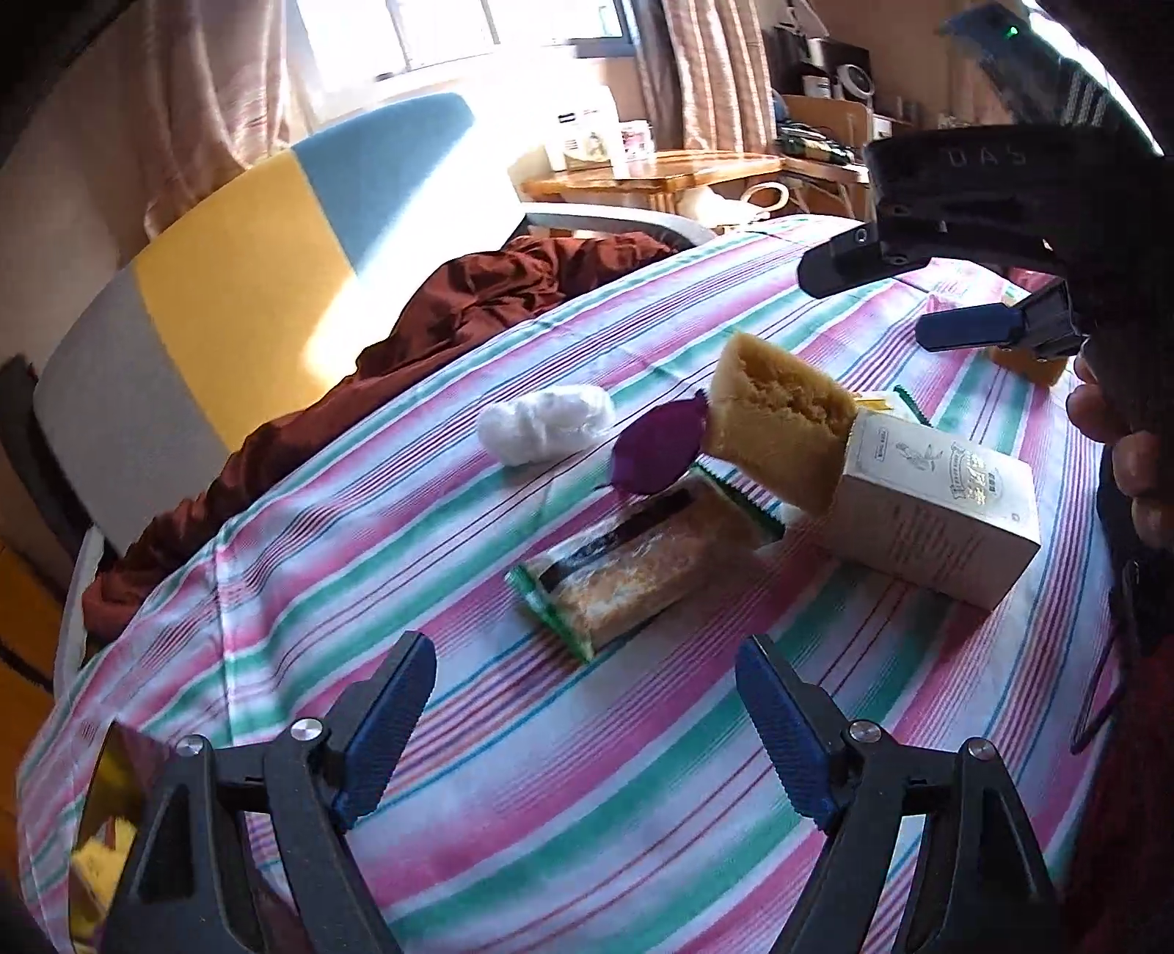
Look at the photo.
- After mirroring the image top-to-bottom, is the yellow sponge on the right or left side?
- right
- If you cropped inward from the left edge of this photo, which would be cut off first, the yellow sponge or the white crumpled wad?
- the white crumpled wad
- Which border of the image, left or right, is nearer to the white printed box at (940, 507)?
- right
